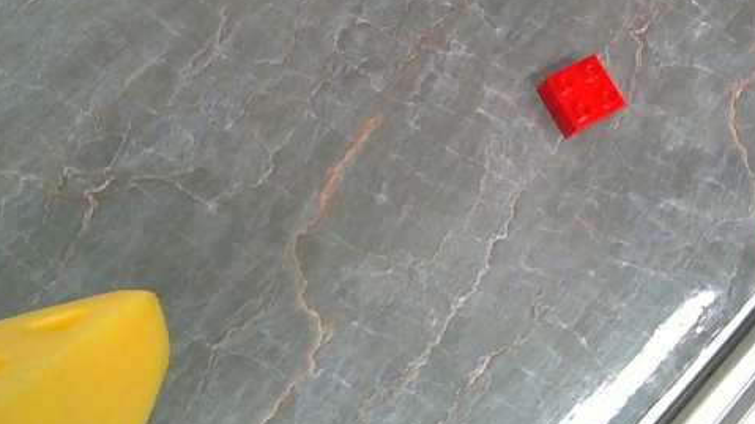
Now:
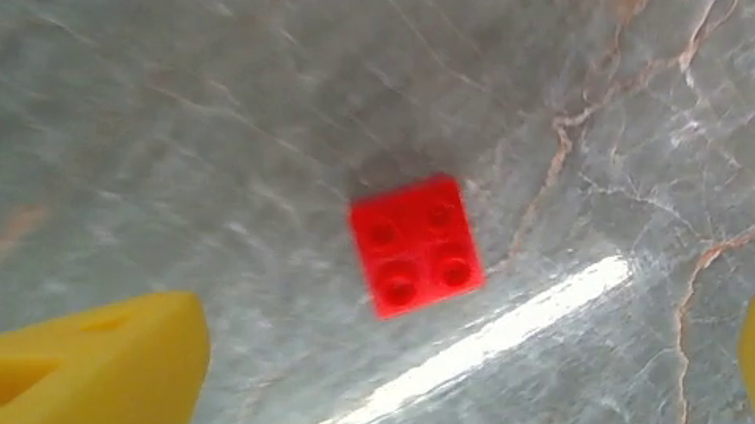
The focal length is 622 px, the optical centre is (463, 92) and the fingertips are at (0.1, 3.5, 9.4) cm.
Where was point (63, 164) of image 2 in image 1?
[385, 91]
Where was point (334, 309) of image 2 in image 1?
[544, 147]
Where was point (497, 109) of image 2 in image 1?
[599, 31]
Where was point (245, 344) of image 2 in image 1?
[501, 174]
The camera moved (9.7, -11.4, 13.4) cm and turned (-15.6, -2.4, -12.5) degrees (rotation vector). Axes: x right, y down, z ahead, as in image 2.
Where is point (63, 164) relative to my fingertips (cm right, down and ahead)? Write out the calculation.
Same point in image 1: (385, 91)
Lens distortion: small
Without the rotation = (385, 91) rotated by (15.6, 2.4, 12.5) degrees = (430, -96)
Disparity in x = 430 − 63 = 367 px
Pixels from centre = 430 − 463 = -33 px
Depth = (focal length × move right − pixels from centre × move ahead) / disparity = (622 × 9.7 − (-33) × 13.4) / 367 = (6033.4 − (-442.2)) / 367 = 6475.6 / 367 = 17.6 cm
Right of the camera = (x − centre x) × depth / focal length = (63 − 463) × 17.6 / 622 = -11.3 cm
Down from the camera = (y − centre y) × depth / focal length = (164 − 92) × 17.6 / 622 = 2.0 cm
From the fingertips = (right, down, depth) − fingertips = (-11.3, 2.0, 17.6) − (0.1, 3.5, 9.4) = (-11.4, -1.5, 8.2) cm
Is that point where the fingertips would close? no
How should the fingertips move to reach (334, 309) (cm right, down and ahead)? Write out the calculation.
Same point in image 1: (544, 147)
Lens distortion: small
Without the rotation = (544, 147) rotated by (15.6, 2.4, 12.5) degrees = (576, -3)
Disparity in y = -3 − 309 = -312 px
Pixels from centre = -3 − 92 = -95 px
Depth = (focal length × move down − pixels from centre × move ahead) / disparity = (622 × (-11.4) − (-95) × 13.4) / (-312) = (-7090.8 − (-1273)) / (-312) = -5817.8 / (-312) = 18.6 cm
Right of the camera = (x − centre x) × depth / focal length = (334 − 463) × 18.6 / 622 = -3.9 cm
Down from the camera = (y − centre y) × depth / focal length = (309 − 92) × 18.6 / 622 = 6.5 cm
From the fingertips = (right, down, depth) − fingertips = (-3.9, 6.5, 18.6) − (0.1, 3.5, 9.4) = (-4.0, 3.0, 9.2) cm
Is that point where the fingertips would close? no
